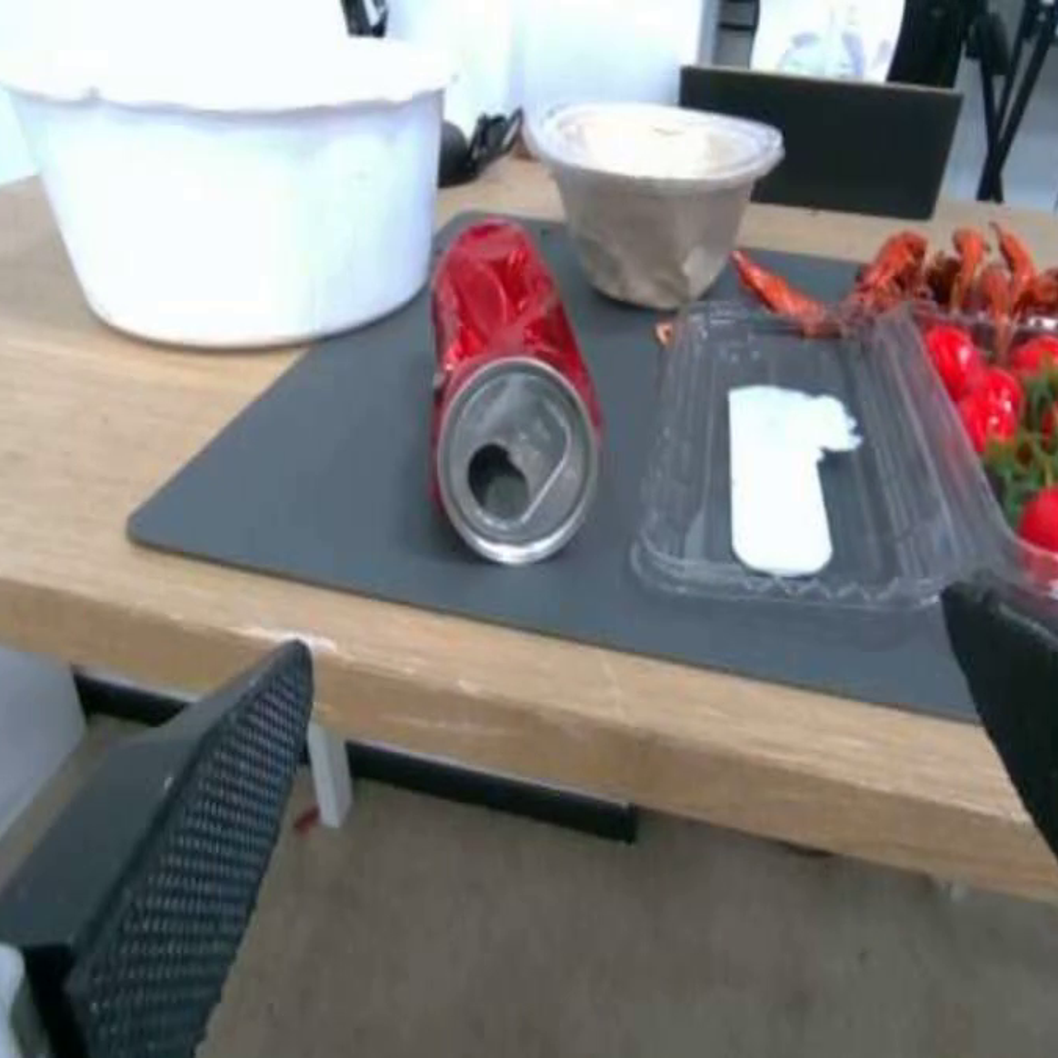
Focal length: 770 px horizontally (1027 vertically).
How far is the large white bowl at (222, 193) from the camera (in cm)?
37.0
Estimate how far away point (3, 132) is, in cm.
89.5
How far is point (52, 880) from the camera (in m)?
0.074
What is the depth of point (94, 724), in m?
1.282
